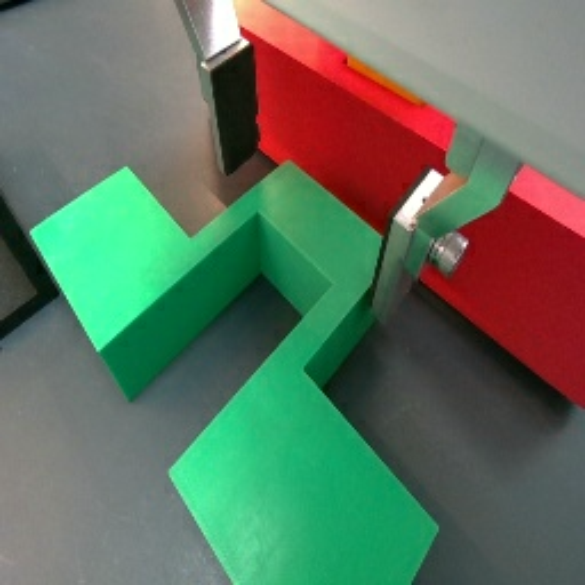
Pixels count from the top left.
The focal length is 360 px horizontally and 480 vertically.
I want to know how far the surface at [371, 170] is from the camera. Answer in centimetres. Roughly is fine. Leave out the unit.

16

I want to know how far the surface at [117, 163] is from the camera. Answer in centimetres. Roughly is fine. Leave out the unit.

21

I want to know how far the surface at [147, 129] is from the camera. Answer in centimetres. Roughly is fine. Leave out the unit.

23

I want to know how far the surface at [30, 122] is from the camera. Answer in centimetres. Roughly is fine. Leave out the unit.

23

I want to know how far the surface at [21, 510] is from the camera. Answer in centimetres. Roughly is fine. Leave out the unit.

12

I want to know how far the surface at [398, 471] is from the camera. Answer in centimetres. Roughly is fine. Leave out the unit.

13

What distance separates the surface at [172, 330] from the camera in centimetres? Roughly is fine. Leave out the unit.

14

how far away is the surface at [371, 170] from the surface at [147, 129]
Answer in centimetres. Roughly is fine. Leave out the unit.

15

